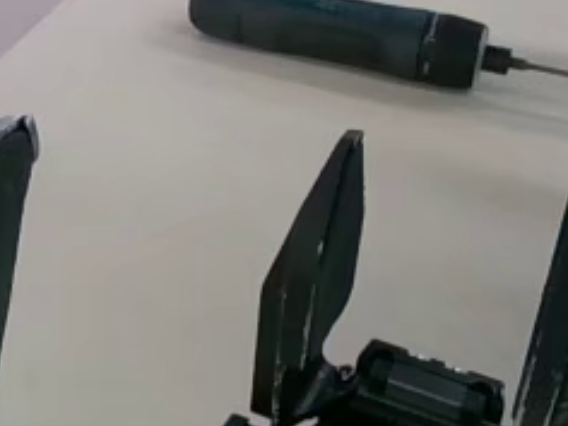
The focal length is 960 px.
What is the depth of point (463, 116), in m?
0.50
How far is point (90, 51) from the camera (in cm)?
53.6
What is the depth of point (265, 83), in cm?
51.5
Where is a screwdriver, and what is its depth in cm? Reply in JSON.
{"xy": [412, 44], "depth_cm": 52.2}
